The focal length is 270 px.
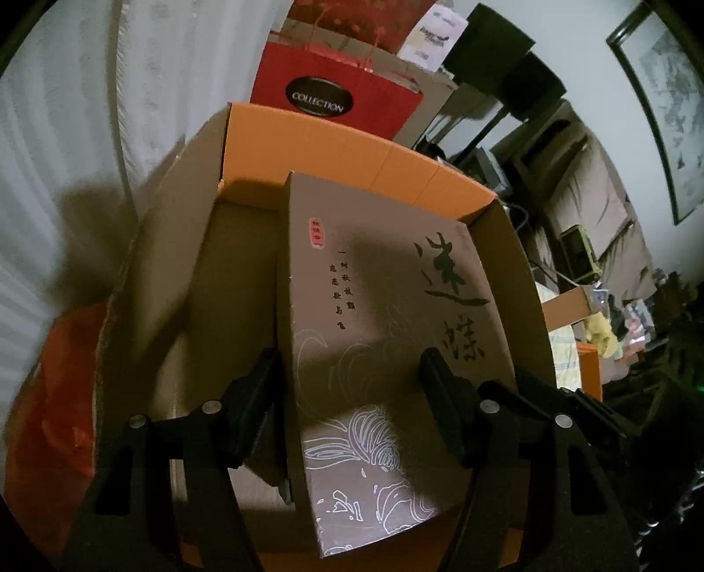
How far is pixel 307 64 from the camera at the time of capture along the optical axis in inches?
12.58

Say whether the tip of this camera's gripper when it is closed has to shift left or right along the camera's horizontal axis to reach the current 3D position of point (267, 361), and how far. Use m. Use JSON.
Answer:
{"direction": "left", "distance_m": 0.032}

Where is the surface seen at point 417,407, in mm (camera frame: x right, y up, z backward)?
(30, -55, -110)

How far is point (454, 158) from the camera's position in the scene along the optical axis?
902 millimetres

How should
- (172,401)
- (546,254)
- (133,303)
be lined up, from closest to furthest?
(133,303) < (172,401) < (546,254)

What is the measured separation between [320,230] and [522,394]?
16.8 cm

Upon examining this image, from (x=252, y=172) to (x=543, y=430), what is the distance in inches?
8.97

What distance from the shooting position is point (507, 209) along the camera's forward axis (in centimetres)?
74.0

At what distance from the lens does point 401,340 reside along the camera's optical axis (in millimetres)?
125

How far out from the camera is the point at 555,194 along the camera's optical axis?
72.2 cm

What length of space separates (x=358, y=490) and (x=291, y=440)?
0.03m

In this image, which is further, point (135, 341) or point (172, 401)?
point (172, 401)

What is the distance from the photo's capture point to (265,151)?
17.2 centimetres

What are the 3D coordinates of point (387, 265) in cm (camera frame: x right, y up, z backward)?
(2.0, 1.0, -14.4)

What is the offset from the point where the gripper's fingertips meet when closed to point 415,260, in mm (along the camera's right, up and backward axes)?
(39, 49, -25)

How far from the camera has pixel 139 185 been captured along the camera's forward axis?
0.16m

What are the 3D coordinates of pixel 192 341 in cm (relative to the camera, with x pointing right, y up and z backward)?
(-10.3, -3.7, -15.5)

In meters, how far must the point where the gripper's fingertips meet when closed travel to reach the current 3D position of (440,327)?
0.05

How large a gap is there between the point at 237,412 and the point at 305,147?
0.17m

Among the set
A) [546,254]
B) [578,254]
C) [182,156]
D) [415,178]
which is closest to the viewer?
[182,156]

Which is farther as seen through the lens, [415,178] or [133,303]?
[415,178]

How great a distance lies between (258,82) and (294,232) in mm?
392

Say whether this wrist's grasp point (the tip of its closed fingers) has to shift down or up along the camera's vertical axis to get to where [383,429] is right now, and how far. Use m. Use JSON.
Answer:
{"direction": "down", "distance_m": 0.024}

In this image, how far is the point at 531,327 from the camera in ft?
0.58

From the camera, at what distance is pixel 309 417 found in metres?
0.09

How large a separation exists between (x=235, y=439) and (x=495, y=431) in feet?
0.25

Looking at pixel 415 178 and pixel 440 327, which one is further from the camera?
pixel 415 178
